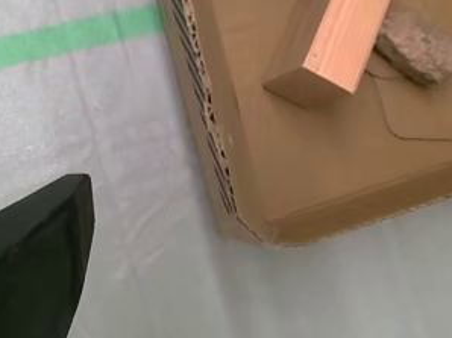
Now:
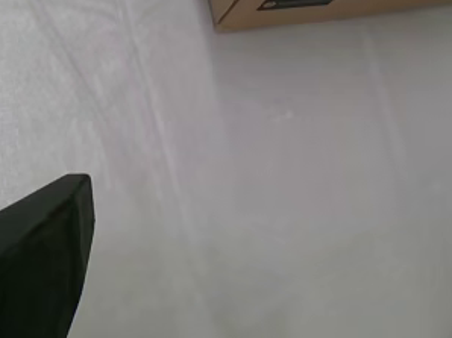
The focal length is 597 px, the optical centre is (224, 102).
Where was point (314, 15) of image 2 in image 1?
[326, 213]
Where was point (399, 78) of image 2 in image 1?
[422, 257]
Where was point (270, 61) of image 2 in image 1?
[280, 262]
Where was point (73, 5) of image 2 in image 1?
hidden
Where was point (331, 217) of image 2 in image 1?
out of view
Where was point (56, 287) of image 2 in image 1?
on the gripper
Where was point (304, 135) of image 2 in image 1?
out of view
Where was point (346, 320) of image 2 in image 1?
out of view
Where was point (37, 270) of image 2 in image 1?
on the gripper
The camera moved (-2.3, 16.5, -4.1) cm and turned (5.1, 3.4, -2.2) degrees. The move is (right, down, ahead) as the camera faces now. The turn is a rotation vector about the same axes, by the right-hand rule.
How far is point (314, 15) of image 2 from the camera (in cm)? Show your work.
Same point in image 1: (326, 213)
Lens distortion: small
Without the rotation = (326, 213) rotated by (-5.1, -3.4, 2.2) degrees = (286, 271)
Parallax in y = 271 - 15 = 256 px
Pixels from centre = 271 - 102 = 169 px
Depth = (focal length * move down - pixels from centre * move ahead) / parallax = (597 * 16.5 - 169 * (-4.1)) / 256 = (9850.5 - (-692.9)) / 256 = 10543.4 / 256 = 41.2 cm
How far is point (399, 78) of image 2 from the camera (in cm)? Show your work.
Same point in image 1: (422, 257)
Lens distortion: small
Without the rotation = (422, 257) rotated by (-5.1, -3.4, 2.2) degrees = (381, 319)
Parallax in y = 319 - 78 = 241 px
Pixels from centre = 319 - 102 = 217 px
Depth = (focal length * move down - pixels from centre * move ahead) / parallax = (597 * 16.5 - 217 * (-4.1)) / 241 = (9850.5 - (-889.7)) / 241 = 10740.2 / 241 = 44.6 cm
